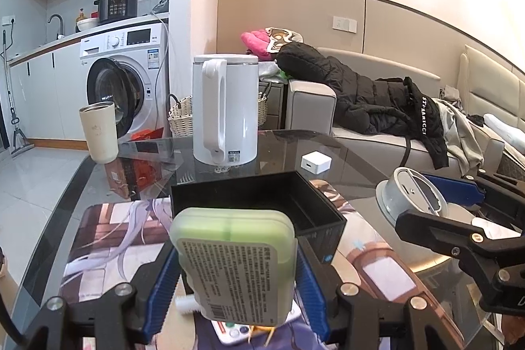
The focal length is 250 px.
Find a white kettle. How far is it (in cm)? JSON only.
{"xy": [220, 136], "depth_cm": 43.3}
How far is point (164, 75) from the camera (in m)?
1.182
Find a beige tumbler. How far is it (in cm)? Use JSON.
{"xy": [98, 117], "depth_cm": 44.2}
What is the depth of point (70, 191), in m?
0.400
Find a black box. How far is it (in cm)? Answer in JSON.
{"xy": [286, 192], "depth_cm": 34.5}
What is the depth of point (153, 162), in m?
0.512
